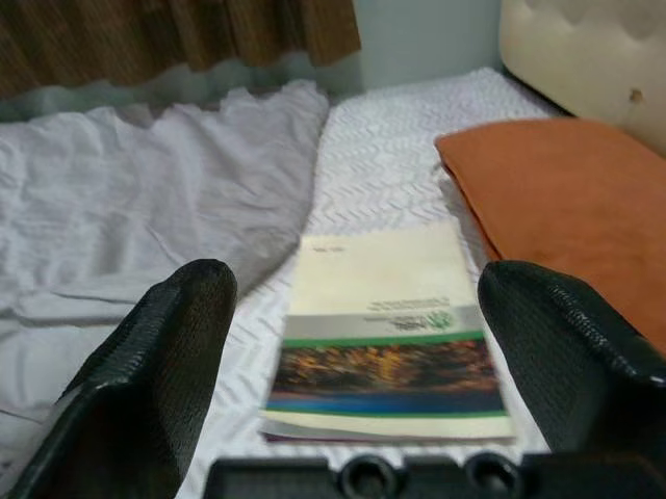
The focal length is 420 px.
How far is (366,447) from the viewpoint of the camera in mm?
343

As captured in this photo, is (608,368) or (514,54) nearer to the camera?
(608,368)

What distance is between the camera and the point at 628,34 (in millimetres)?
550

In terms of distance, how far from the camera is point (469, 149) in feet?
1.729

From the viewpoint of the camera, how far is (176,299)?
0.250 ft

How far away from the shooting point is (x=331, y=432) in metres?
0.355

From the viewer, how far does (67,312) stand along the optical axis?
448 millimetres

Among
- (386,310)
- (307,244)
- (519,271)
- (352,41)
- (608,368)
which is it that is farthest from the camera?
(352,41)

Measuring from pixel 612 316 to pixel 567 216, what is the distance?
13.43 inches

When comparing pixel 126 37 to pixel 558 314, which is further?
pixel 126 37

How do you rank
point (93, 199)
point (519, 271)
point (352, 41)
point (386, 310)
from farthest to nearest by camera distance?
point (352, 41)
point (93, 199)
point (386, 310)
point (519, 271)

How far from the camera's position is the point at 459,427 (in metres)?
0.341

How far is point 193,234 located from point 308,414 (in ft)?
1.077

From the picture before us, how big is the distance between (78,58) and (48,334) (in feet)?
2.750

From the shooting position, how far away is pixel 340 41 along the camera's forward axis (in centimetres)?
91.0

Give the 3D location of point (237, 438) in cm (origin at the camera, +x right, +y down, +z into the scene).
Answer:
(-8.2, 16.7, 36.4)

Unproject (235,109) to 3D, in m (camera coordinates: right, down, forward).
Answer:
(-0.222, -0.314, 0.958)

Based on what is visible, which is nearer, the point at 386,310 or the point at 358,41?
the point at 386,310

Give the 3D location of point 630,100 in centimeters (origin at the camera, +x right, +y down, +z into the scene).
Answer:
(39.4, -19.4, 55.1)

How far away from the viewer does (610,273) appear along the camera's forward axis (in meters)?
0.308

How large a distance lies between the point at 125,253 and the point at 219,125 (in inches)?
16.84

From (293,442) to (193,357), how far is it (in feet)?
1.035

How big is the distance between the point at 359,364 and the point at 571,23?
0.647 metres
